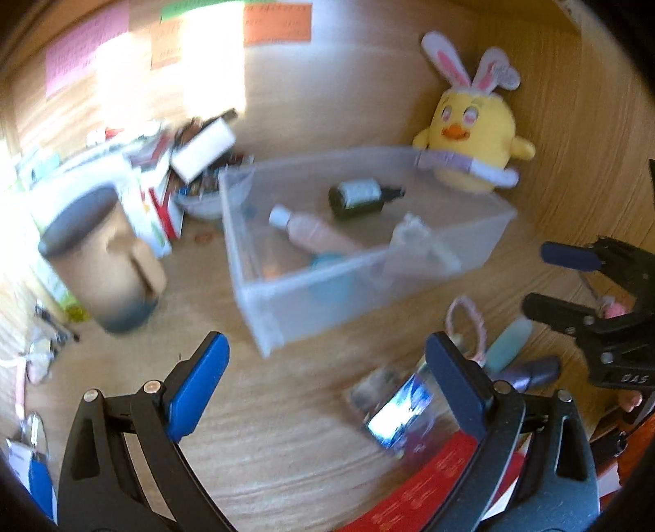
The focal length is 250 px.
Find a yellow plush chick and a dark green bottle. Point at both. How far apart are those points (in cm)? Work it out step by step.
Yellow plush chick: pixel (471, 124), depth ~ 27.1 cm
Dark green bottle: pixel (355, 198), depth ~ 25.9 cm
Gap across the image ~ 21.4 cm
Depth gap = 27.1 - 25.9 = 1.2 cm
Straight-line distance = sqrt(gap across the image**2 + depth gap**2) = sqrt(21.4**2 + 1.2**2) = 21.4 cm
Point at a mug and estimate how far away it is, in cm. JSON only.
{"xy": [112, 272], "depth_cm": 13.6}
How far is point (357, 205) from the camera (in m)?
0.26
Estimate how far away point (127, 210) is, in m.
0.18
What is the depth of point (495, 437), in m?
0.04
